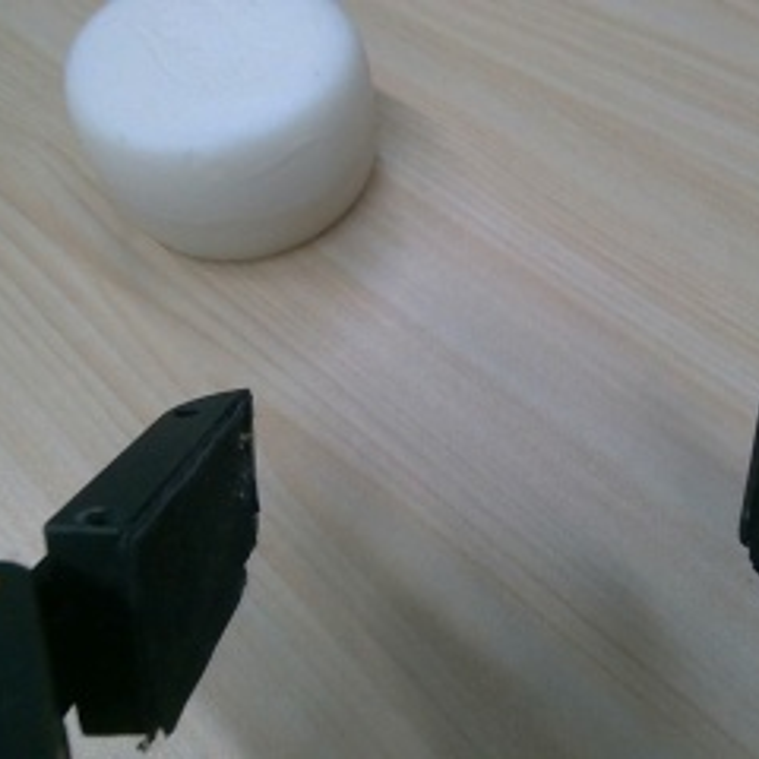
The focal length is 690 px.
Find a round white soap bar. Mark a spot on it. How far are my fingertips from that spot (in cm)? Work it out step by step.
Where the fingertips would meet: pixel (486, 419), depth ≈ 11.2 cm
Round white soap bar: pixel (216, 86), depth ≈ 13.8 cm
Forward = object depth - fingertip depth = 13.8 - 11.2 = 2.6 cm
Right of the fingertips ≈ -5.2 cm
Down from the fingertips ≈ -6.5 cm
Straight-line distance = sqrt(forward^2 + right^2 + down^2) = sqrt(2.6^2 + (-5.2)^2 + (-6.5)^2) = 8.7 cm
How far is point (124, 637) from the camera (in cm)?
6.3
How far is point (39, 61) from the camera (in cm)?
19.6
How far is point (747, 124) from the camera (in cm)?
18.0
